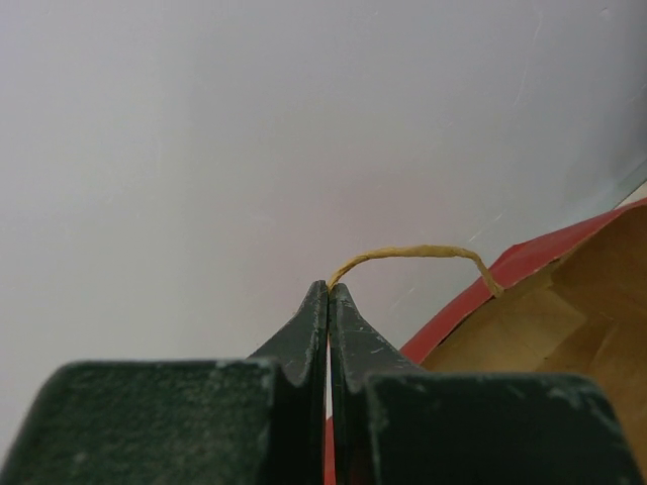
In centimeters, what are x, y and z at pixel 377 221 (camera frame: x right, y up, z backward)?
(5.5, 2.4, -44.4)

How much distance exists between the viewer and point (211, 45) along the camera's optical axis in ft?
1.055

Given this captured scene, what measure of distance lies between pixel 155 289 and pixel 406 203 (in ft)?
0.927

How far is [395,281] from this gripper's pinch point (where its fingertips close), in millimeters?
350

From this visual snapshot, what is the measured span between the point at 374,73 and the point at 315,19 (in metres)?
0.072

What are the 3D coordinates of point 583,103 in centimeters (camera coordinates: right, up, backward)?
(30.8, 16.8, -47.1)

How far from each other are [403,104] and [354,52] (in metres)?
0.073

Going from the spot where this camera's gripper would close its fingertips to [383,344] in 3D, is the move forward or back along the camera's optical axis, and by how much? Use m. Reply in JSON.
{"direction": "back", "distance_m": 0.059}

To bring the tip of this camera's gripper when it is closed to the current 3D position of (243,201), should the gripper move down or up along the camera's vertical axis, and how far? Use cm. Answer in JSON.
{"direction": "up", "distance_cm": 6.0}

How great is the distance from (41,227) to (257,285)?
0.202 m

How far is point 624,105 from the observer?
1.618 feet

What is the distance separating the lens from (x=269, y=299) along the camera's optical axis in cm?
44.1

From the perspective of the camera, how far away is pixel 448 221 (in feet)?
1.563

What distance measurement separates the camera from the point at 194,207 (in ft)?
1.221

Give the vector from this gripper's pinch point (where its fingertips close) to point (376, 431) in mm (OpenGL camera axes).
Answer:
(3, 4, 118)

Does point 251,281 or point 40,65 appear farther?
point 251,281

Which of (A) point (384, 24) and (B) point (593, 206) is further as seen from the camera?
(B) point (593, 206)

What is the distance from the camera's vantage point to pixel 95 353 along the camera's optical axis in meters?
0.400

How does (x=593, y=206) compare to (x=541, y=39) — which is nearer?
(x=541, y=39)

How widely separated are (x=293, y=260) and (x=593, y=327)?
0.278 m

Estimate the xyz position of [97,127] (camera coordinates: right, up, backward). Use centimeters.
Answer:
(-18.9, 9.4, -32.0)

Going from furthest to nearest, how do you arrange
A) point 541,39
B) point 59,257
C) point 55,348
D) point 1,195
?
point 541,39 > point 55,348 > point 59,257 > point 1,195

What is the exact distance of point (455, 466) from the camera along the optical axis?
0.095 ft

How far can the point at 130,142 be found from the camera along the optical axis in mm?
333

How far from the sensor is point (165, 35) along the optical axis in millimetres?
309

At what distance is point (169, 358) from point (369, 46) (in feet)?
1.247

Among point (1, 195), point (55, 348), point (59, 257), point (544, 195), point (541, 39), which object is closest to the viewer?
point (1, 195)
